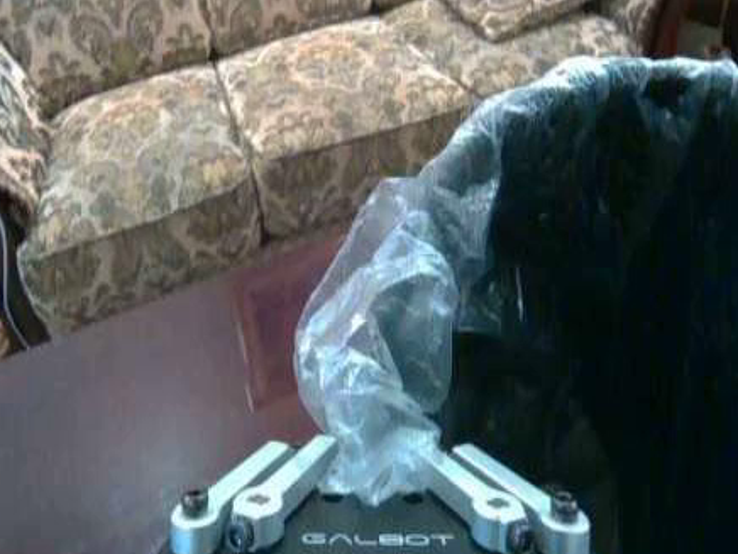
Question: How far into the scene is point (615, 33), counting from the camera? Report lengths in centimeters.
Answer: About 156.2 cm from the camera.

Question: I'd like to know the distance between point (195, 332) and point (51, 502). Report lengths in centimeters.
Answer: About 26.2 cm.

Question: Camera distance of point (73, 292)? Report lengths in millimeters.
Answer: Around 1197 mm.

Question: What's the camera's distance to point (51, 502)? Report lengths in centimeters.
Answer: The camera is 65.5 cm from point (51, 502).

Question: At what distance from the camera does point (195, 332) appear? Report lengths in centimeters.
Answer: 83.8 cm or so.

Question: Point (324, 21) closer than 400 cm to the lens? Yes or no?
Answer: yes

